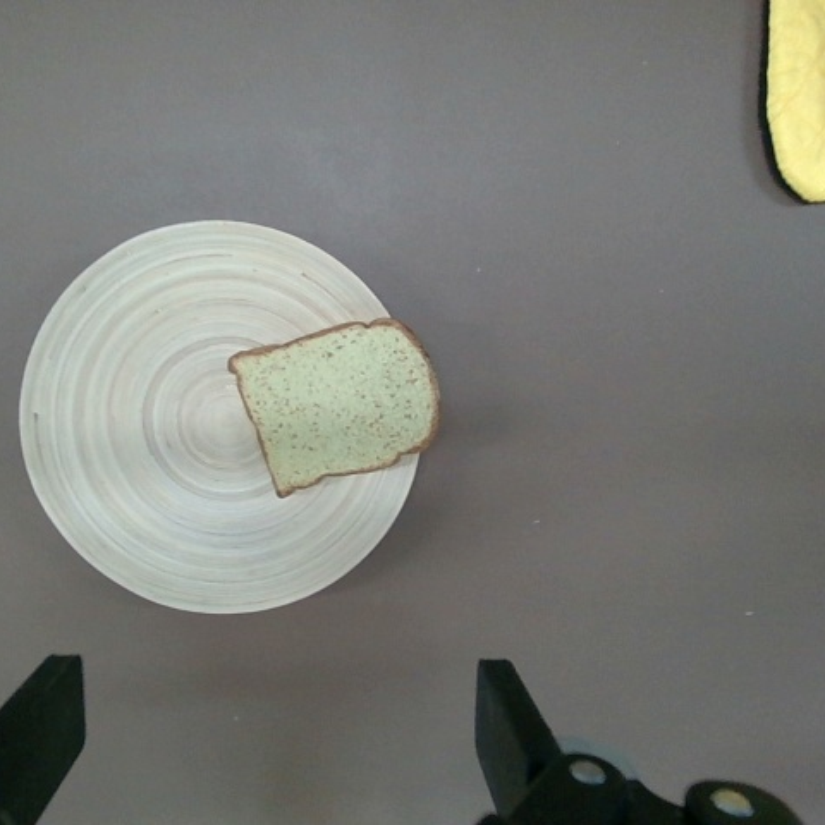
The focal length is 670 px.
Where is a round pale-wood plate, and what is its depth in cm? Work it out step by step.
Pixel: (150, 476)
Edges: (173, 225), (251, 611)
Apparent size = √((251 − 173)² + (611 − 225)²) = 394 px
Actual size ≈ 29.7 cm
Distance = focal length × actual size / apparent size = 670 × 29.7 / 394 = 50.5 cm
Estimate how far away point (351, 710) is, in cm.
58.8
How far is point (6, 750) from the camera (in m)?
0.115
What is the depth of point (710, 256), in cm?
51.3
